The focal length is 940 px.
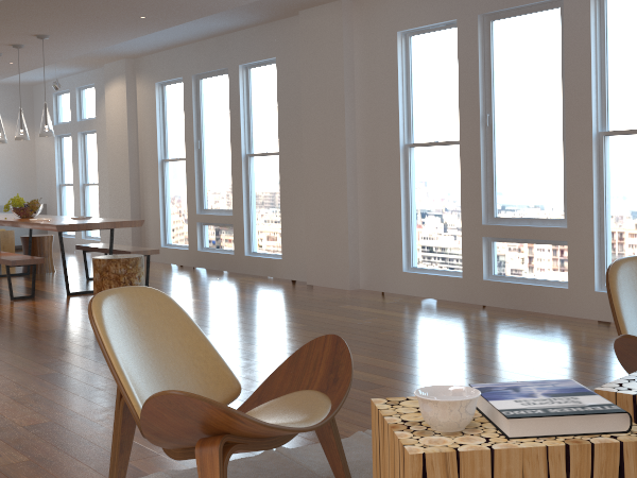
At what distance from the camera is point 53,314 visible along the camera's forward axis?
7767mm

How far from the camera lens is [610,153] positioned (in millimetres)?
6665

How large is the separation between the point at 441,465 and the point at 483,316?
205 inches

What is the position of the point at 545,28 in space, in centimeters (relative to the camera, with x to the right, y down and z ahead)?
(170, -158, 706)

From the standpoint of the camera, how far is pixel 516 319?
691 cm

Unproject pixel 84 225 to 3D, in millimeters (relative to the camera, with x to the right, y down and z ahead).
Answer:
(-2177, -124, 8724)

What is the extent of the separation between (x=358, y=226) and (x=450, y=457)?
6.93 metres

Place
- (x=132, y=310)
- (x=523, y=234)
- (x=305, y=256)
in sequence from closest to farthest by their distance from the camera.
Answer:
(x=132, y=310) < (x=523, y=234) < (x=305, y=256)

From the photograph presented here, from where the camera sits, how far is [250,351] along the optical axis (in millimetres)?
5947

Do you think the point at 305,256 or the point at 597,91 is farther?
the point at 305,256

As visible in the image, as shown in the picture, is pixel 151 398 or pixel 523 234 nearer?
pixel 151 398

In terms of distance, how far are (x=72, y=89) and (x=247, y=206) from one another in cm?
516

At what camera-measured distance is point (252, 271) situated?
34.3 ft

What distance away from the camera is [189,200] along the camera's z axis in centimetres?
1153

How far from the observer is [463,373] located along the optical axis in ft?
16.8

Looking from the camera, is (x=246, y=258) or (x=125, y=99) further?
(x=125, y=99)

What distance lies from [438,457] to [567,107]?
209 inches

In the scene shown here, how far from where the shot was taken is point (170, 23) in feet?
28.4

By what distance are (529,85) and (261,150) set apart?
387 cm

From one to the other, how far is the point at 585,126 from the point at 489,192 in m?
1.10

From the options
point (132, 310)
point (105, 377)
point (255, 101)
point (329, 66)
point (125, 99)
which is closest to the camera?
point (132, 310)

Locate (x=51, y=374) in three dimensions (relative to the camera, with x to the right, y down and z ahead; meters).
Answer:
(-1.53, 0.77, 5.39)

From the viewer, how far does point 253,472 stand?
351 cm
